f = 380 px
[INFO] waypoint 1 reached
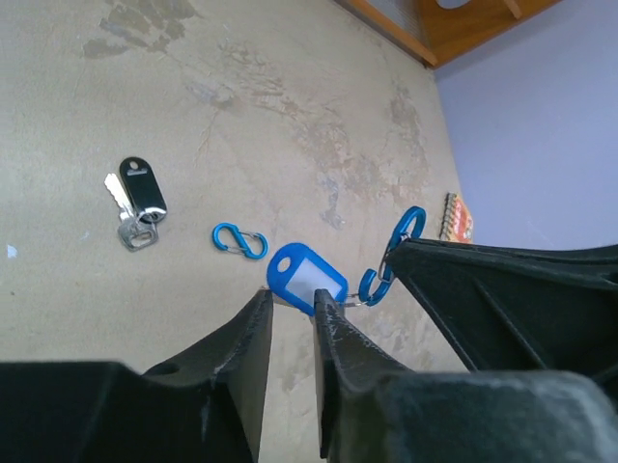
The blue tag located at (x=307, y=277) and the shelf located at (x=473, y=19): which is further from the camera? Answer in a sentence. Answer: Checking the blue tag located at (x=307, y=277) against the shelf located at (x=473, y=19), the farther from the camera turns out to be the shelf.
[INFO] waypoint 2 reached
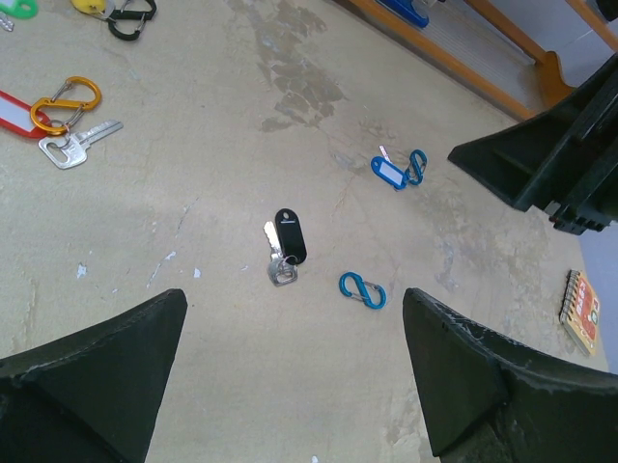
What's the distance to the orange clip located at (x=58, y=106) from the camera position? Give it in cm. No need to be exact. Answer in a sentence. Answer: Looking through the camera, the orange clip located at (x=58, y=106) is about 24 cm away.
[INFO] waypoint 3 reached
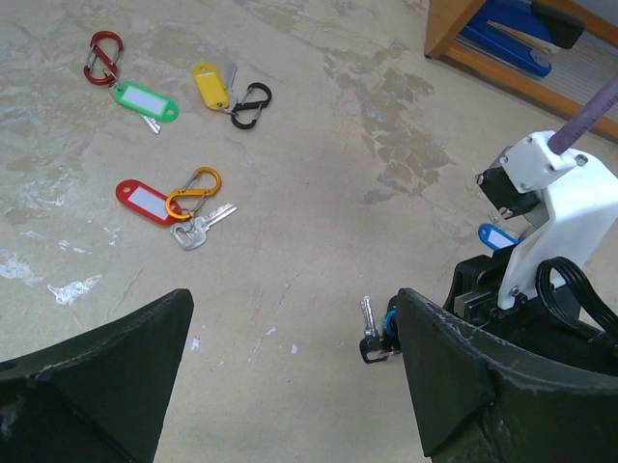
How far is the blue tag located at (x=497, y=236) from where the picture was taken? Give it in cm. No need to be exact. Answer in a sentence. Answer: The camera's distance to the blue tag located at (x=497, y=236) comes out to 37 cm.
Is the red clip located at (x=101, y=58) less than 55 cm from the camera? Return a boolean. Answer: True
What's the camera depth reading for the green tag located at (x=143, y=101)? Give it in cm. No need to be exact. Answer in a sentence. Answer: The camera's distance to the green tag located at (x=143, y=101) comes out to 30 cm.
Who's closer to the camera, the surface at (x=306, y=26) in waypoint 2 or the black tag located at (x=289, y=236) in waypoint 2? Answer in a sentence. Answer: Between the surface at (x=306, y=26) in waypoint 2 and the black tag located at (x=289, y=236) in waypoint 2, the one closer to the camera is the black tag located at (x=289, y=236) in waypoint 2.
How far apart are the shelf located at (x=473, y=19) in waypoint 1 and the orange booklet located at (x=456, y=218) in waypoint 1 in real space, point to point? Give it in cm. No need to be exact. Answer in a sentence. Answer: The Euclidean distance from the shelf located at (x=473, y=19) in waypoint 1 to the orange booklet located at (x=456, y=218) in waypoint 1 measures 32 cm.
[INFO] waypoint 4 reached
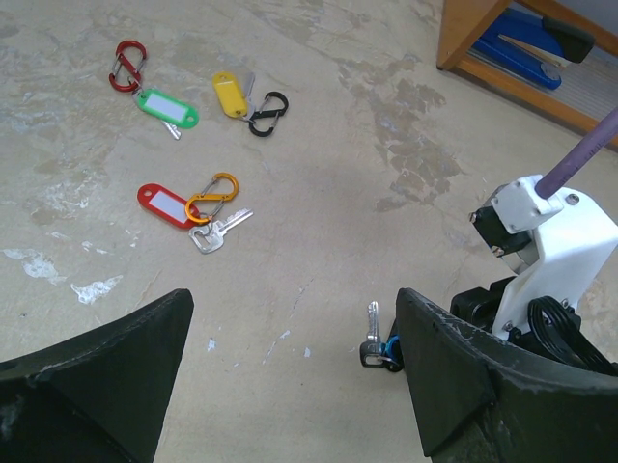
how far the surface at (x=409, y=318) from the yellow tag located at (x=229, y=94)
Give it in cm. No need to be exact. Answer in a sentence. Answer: The straight-line distance between the surface at (x=409, y=318) and the yellow tag located at (x=229, y=94) is 27 cm.
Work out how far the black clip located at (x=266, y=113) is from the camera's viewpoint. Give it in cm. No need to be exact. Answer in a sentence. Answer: The black clip located at (x=266, y=113) sits 33 cm from the camera.
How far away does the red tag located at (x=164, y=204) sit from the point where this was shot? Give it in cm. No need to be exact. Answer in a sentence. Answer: The image puts the red tag located at (x=164, y=204) at a depth of 28 cm.
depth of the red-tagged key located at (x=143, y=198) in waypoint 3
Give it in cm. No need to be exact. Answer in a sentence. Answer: The camera is separated from the red-tagged key located at (x=143, y=198) in waypoint 3 by 27 cm.
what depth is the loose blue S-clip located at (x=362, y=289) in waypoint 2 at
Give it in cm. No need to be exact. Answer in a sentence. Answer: The loose blue S-clip located at (x=362, y=289) in waypoint 2 appears at a camera distance of 34 cm.
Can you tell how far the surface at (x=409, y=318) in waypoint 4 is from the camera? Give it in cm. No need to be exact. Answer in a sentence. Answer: From the lens, the surface at (x=409, y=318) in waypoint 4 is about 13 cm away.
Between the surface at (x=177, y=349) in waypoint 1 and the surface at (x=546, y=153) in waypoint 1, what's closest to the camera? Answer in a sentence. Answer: Of the surface at (x=177, y=349) in waypoint 1 and the surface at (x=546, y=153) in waypoint 1, the shallower in depth is the surface at (x=177, y=349) in waypoint 1.
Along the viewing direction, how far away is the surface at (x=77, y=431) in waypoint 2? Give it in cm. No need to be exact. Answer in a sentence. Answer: Seen from the camera, the surface at (x=77, y=431) in waypoint 2 lies at a depth of 8 cm.
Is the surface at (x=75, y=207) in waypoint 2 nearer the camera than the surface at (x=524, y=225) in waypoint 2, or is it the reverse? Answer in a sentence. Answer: In the comparison between the surface at (x=75, y=207) in waypoint 2 and the surface at (x=524, y=225) in waypoint 2, the closer to the camera is the surface at (x=75, y=207) in waypoint 2.
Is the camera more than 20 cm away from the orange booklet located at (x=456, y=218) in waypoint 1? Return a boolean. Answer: True
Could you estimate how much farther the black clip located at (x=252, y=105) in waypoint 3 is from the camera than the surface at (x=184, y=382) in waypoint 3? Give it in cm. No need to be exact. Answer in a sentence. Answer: How much farther the black clip located at (x=252, y=105) in waypoint 3 is than the surface at (x=184, y=382) in waypoint 3 from the camera: 7 cm.
